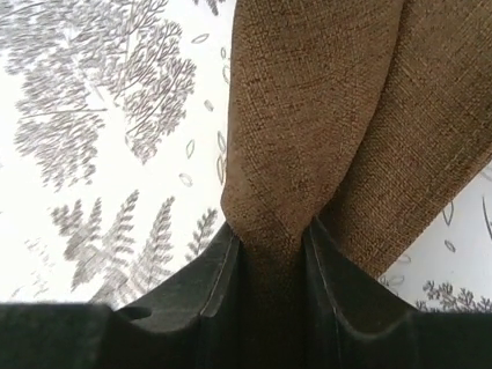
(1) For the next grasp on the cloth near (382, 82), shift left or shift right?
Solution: right
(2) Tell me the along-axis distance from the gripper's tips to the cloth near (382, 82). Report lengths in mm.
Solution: 27 mm
